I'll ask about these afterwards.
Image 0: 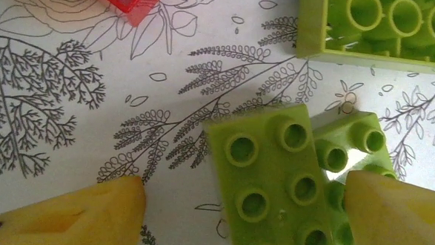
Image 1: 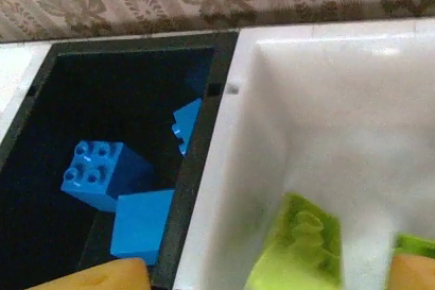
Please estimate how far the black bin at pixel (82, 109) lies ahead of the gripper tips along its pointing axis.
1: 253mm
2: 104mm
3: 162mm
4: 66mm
3
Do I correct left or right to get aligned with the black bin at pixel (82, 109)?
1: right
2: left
2
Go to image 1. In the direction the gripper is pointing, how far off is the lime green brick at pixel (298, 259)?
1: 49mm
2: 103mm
1
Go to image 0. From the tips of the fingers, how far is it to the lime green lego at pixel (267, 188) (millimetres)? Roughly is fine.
11mm.
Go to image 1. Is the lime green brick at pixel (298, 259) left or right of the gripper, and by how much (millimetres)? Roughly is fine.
Right 12mm.
